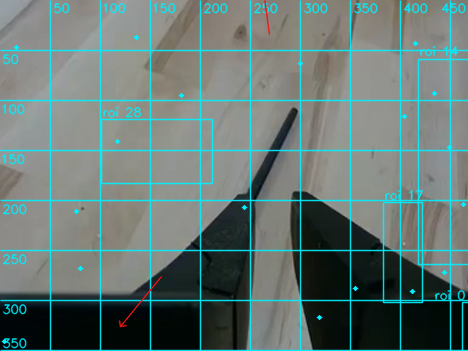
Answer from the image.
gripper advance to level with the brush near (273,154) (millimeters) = 121
